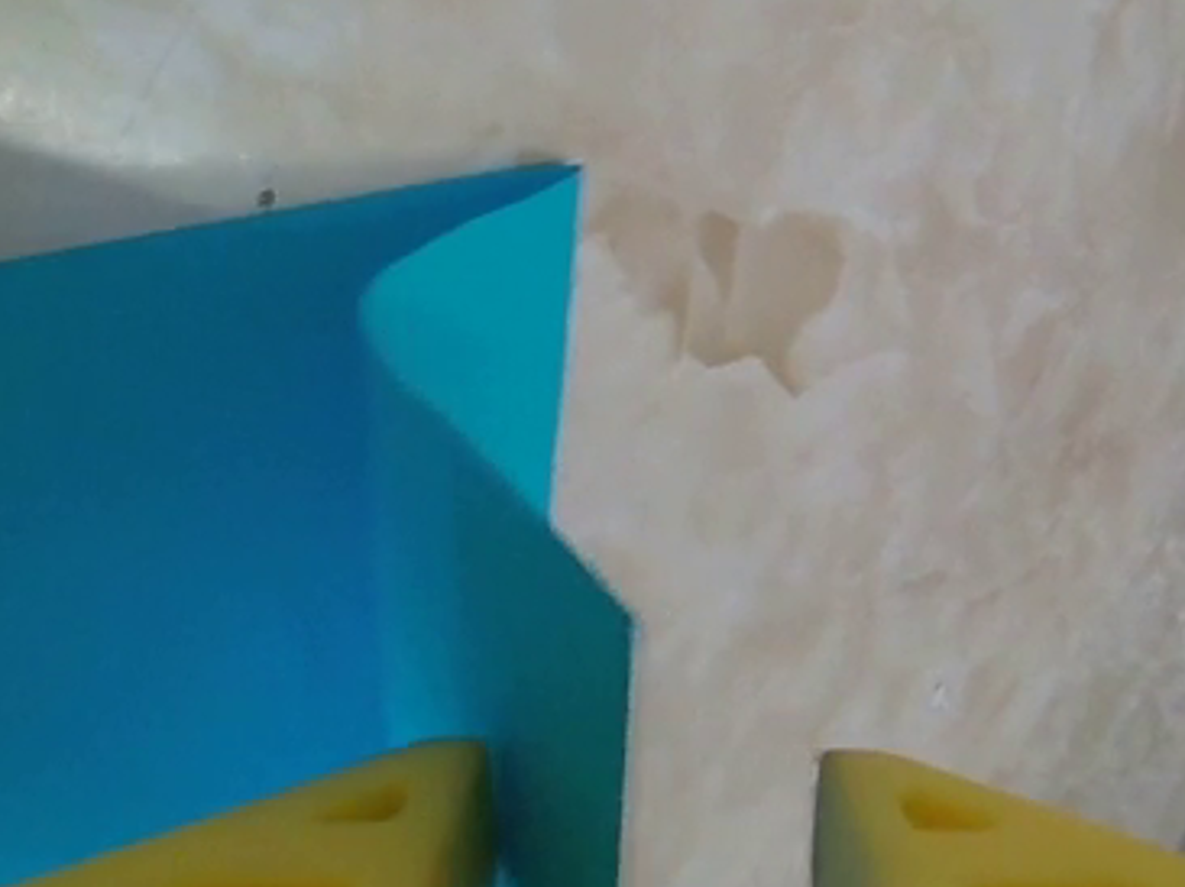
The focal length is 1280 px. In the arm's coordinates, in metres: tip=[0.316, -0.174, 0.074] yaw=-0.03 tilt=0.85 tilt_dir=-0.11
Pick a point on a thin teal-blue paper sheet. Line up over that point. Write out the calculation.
Thin teal-blue paper sheet: at (37, 561)
Spot straight below the gripper: (236, 506)
Gap right in the picture ≈ -0.018 m
Gap up in the picture ≈ 0.003 m
Picture right, in the arm's axes = (cos(yaw), sin(yaw)) = (cos(-0.03), sin(-0.03)) = (1.000, -0.030)
Picture up, in the arm's axes = (-sin(yaw), cos(yaw)) = (0.030, 1.000)
Move = gap right × picture right + gap up × picture up = -0.018 × (1.000, -0.030) + 0.003 × (0.030, 1.000) = (-0.018, 0.004) m
Target = tip + move = (0.316, -0.174) + (-0.018, 0.004) = (0.298, -0.170) m
Length of the move = √((-0.018)² + 0.004²) = 0.018 m
Lined up before moving (within 0.02 m)? 0.018 < 0.02, so yes
